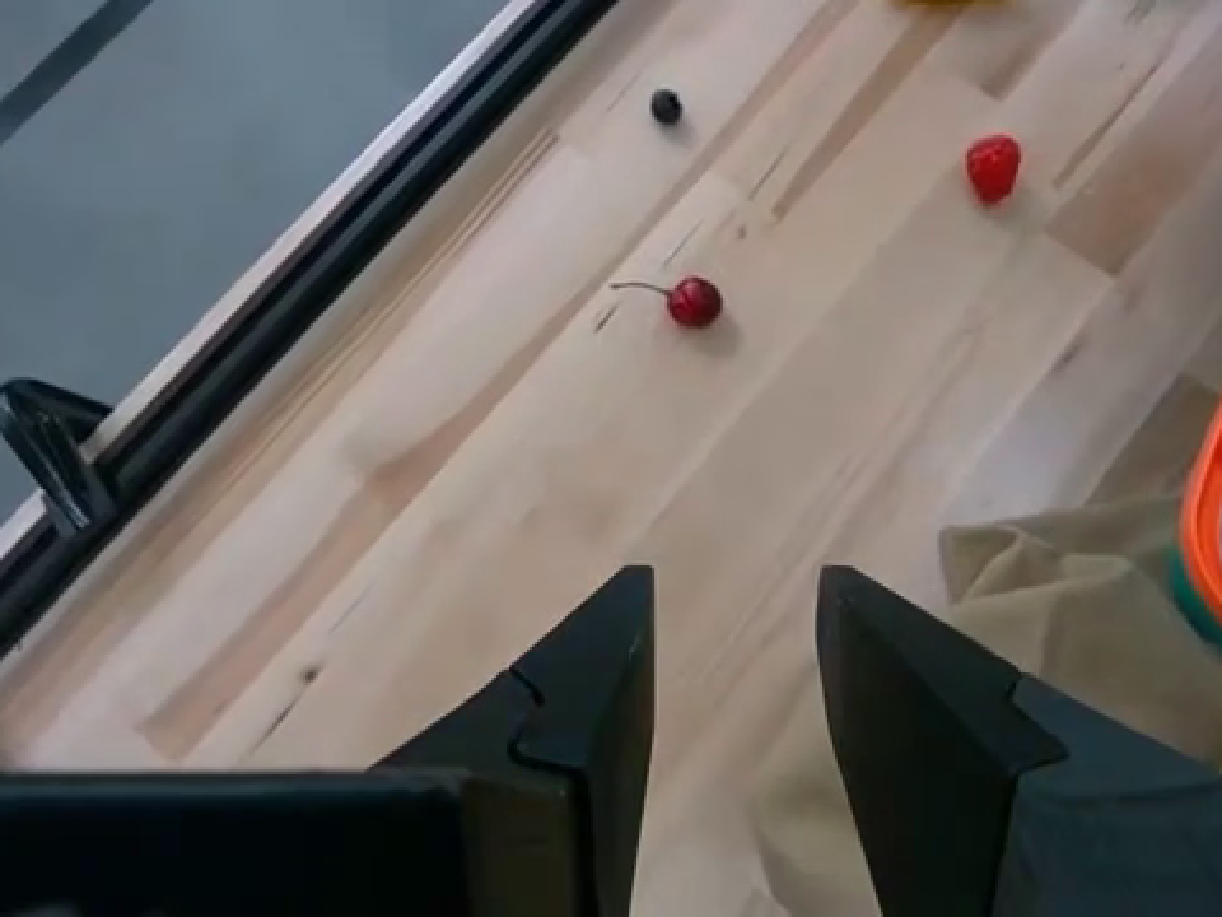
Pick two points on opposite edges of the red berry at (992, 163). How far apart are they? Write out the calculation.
Real size ≈ 2.8 cm
Edge pixels: (992, 136), (992, 202)
Apparent size = 202 - 136 = 66 px
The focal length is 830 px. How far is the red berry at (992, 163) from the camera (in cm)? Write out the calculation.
Depth = focal length * real size / apparent size = 830 * 2.8 / 66 = 35.2 cm
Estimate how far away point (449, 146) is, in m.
0.381
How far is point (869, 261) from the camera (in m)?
0.370
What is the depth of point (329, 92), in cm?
141.7
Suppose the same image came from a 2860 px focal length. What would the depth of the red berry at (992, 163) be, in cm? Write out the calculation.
Depth = focal length * real size / apparent size = 2860 * 2.8 / 66 = 121.3 cm
